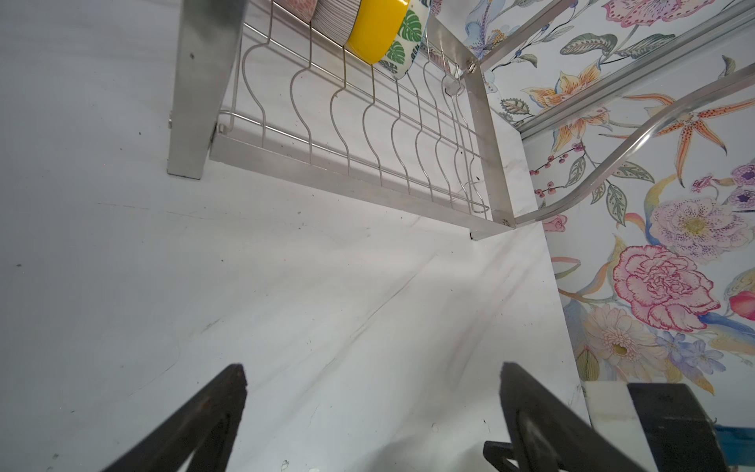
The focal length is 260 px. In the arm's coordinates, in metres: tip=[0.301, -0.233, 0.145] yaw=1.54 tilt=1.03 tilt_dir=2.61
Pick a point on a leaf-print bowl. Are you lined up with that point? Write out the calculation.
Leaf-print bowl: at (396, 61)
Going straight down, the gripper lands at: (261, 362)
Error right in the image ≈ 0.074 m
Error up in the image ≈ 0.267 m
Image right, in the arm's axes = (cos(yaw), sin(yaw)) = (cos(1.54), sin(1.54)) = (0.031, 1.000)
Image up, in the arm's axes = (-sin(yaw), cos(yaw)) = (-1.000, 0.031)
Move = error right · image right + error up · image up = 0.074 · (0.031, 1.000) + 0.267 · (-1.000, 0.031) = (-0.265, 0.082) m
Goal = tip + move = (0.301, -0.233) + (-0.265, 0.082) = (0.036, -0.151) m
Length of the move = √((-0.265)² + 0.082²) = 0.277 m
Lined up (within 0.02 m)? 0.277 ≥ 0.02, so no
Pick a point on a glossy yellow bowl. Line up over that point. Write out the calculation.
Glossy yellow bowl: at (381, 15)
Going straight down, the gripper lands at: (261, 362)
Error right in the image ≈ 0.035 m
Error up in the image ≈ 0.269 m
Image right, in the arm's axes = (cos(yaw), sin(yaw)) = (cos(1.54), sin(1.54)) = (0.031, 1.000)
Image up, in the arm's axes = (-sin(yaw), cos(yaw)) = (-1.000, 0.031)
Move = error right · image right + error up · image up = 0.035 · (0.031, 1.000) + 0.269 · (-1.000, 0.031) = (-0.268, 0.043) m
Goal = tip + move = (0.301, -0.233) + (-0.268, 0.043) = (0.033, -0.190) m
Length of the move = √((-0.268)² + 0.043²) = 0.271 m
Already lined up (within 0.02 m)? 0.271 ≥ 0.02, so no
